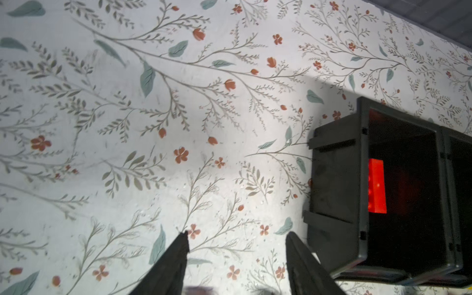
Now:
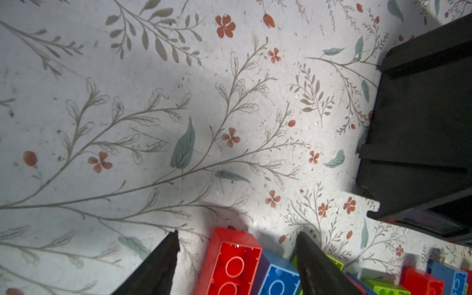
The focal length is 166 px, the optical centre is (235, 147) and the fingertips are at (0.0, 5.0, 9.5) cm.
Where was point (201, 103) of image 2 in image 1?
[168, 212]
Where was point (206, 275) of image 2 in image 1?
out of view
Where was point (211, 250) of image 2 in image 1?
out of view
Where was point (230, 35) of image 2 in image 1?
[185, 159]
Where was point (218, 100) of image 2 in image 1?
[180, 206]
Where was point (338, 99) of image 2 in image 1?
[277, 178]
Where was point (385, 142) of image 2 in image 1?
[323, 207]
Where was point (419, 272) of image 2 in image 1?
out of view
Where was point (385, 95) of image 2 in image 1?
[318, 165]
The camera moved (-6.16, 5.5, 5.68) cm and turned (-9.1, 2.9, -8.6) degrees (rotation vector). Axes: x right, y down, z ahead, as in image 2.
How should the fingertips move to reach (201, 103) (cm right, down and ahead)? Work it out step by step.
In image 1: (168, 212)
Lens distortion: small, but non-square pixels can throw off triangulation
Depth ~ 12.2 cm
Right of the camera ~ -2.5 cm
Down from the camera ~ -3.0 cm
Offset = (right, down, depth) - fingertips = (-2.5, -3.0, 12.2) - (0.0, 5.0, 9.5) = (-2.5, -8.0, 2.7) cm
Would the fingertips close on that exact spot? no
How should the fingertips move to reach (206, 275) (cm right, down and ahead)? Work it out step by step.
In image 1: out of view, so can't triangulate
Depth ~ 11.2 cm
Right of the camera ~ -2.0 cm
Down from the camera ~ 8.2 cm
Offset = (right, down, depth) - fingertips = (-2.0, 8.2, 11.2) - (0.0, 5.0, 9.5) = (-2.0, 3.2, 1.7) cm
Would the fingertips close on that exact spot? no
